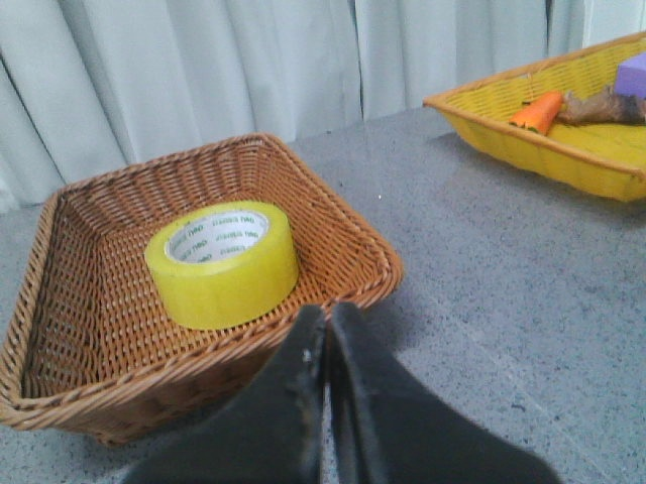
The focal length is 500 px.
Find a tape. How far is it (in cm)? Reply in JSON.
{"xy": [223, 264], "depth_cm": 34.8}
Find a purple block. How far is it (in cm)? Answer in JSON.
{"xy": [631, 71], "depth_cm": 58.6}
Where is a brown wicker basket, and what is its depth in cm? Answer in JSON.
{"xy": [97, 363], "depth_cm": 35.6}
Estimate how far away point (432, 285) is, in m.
0.396
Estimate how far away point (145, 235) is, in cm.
51.6
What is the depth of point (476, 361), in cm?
32.5
